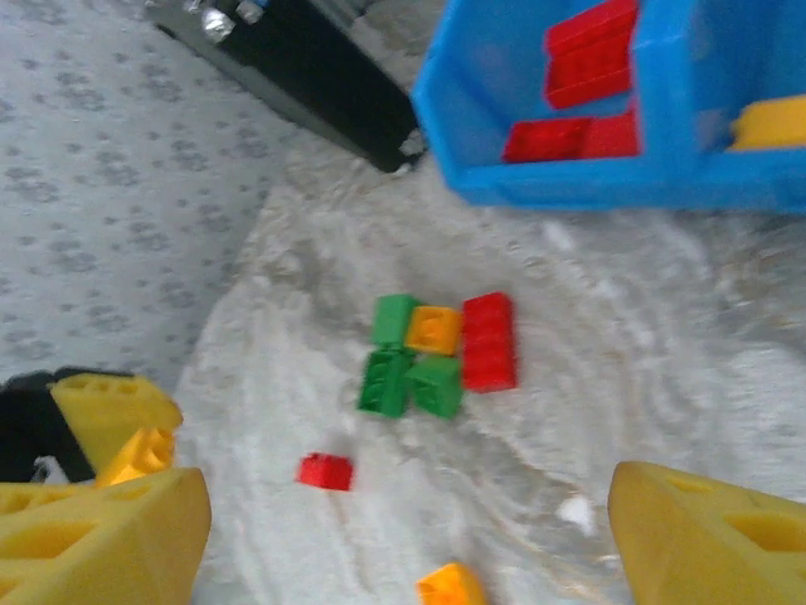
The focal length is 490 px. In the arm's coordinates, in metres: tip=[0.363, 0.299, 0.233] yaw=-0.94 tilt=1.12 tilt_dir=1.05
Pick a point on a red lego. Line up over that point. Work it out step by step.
Red lego: at (488, 322)
Going straight down, the gripper lands at: (700, 542)
Error right in the picture ≈ -0.086 m
Error up in the picture ≈ 0.140 m
Picture right, in the arm's axes = (cos(yaw), sin(yaw)) = (cos(-0.94), sin(-0.94)) = (0.590, -0.808)
Picture up, in the arm's axes = (-sin(yaw), cos(yaw)) = (0.808, 0.590)
Move = error right · picture right + error up · picture up = -0.086 · (0.590, -0.808) + 0.140 · (0.808, 0.590) = (0.062, 0.152) m
Goal = tip + move = (0.363, 0.299) + (0.062, 0.152) = (0.425, 0.451) m
Distance to move = √(0.062² + 0.152²) = 0.164 m
Lined up before moving (within 0.02 m)? 0.164 ≥ 0.02, so no
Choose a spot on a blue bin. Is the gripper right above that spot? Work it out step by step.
Blue bin: at (709, 57)
Going straight down, the gripper lands at: (700, 542)
Error right in the picture ≈ 0.081 m
Error up in the picture ≈ 0.194 m
Picture right, in the arm's axes = (cos(yaw), sin(yaw)) = (cos(-0.94), sin(-0.94)) = (0.590, -0.808)
Picture up, in the arm's axes = (-sin(yaw), cos(yaw)) = (0.808, 0.590)
Move = error right · picture right + error up · picture up = 0.081 · (0.590, -0.808) + 0.194 · (0.808, 0.590) = (0.205, 0.049) m
Goal = tip + move = (0.363, 0.299) + (0.205, 0.049) = (0.568, 0.348) m
Distance to move = √(0.205² + 0.049²) = 0.211 m
Lined up (within 0.02 m)? 0.211 ≥ 0.02, so no
